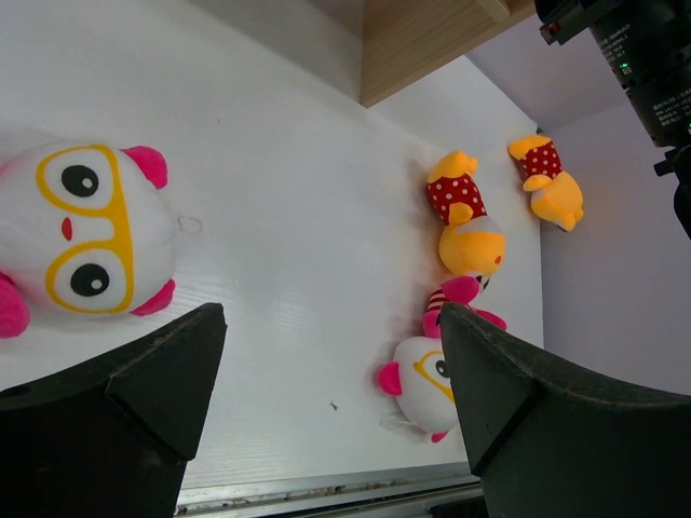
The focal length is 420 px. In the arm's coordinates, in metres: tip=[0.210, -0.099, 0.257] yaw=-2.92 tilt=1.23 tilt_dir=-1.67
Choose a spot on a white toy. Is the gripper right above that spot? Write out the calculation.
White toy: pixel (416, 378)
Where the gripper would land: (132, 337)
Error right in the image ≈ 0.294 m
Error up in the image ≈ -0.042 m
Image right, in the arm's axes = (cos(yaw), sin(yaw)) = (cos(-2.92), sin(-2.92)) = (-0.976, -0.220)
Image up, in the arm's axes = (-sin(yaw), cos(yaw)) = (0.220, -0.976)
Move = error right × image right + error up × image up = 0.294 × (-0.976, -0.220) + (-0.042) × (0.220, -0.976) = (-0.296, -0.024) m
New position = tip + move = (0.210, -0.099) + (-0.296, -0.024) = (-0.086, -0.123) m
Distance to move = √((-0.296)² + (-0.024)²) = 0.297 m
Lined up (within 0.02 m)? 0.297 ≥ 0.02, so no
